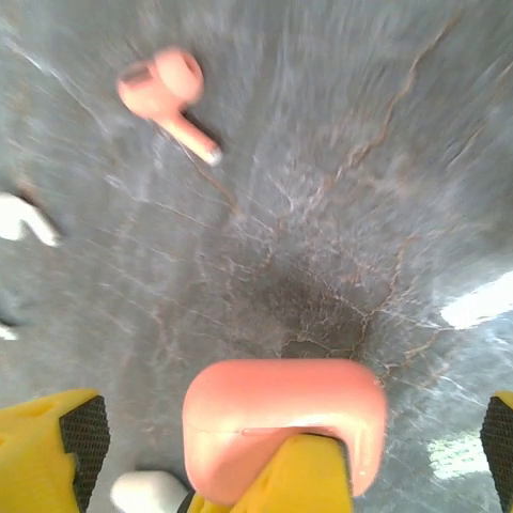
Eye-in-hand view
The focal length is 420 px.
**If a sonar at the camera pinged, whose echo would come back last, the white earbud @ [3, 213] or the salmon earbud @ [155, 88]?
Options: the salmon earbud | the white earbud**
the white earbud

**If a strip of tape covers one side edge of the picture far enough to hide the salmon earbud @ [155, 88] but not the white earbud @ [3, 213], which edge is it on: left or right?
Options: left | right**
right

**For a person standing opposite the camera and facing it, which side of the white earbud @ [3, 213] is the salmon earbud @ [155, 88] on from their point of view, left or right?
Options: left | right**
left

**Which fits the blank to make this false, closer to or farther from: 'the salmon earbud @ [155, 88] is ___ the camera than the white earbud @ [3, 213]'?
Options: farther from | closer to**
farther from

